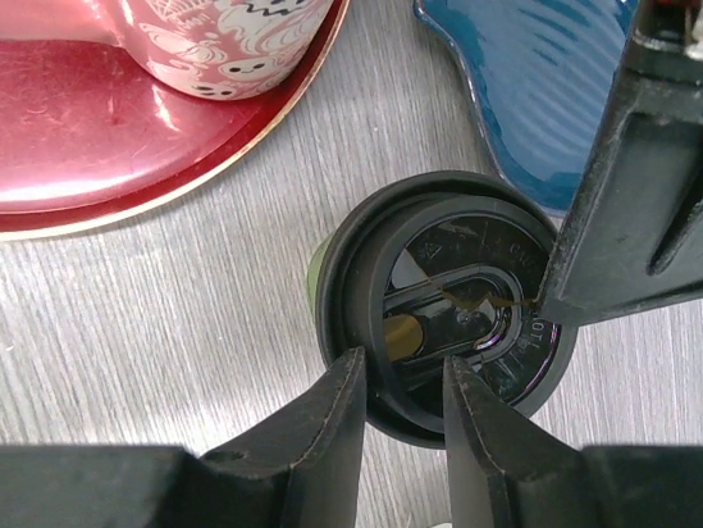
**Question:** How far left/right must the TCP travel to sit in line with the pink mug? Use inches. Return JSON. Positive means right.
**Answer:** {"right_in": -2.2}

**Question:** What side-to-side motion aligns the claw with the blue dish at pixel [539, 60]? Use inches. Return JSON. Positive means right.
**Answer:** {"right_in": 2.7}

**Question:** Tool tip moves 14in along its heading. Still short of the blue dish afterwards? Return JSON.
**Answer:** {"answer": false}

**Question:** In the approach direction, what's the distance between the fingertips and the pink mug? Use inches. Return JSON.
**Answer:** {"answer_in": 2.9}

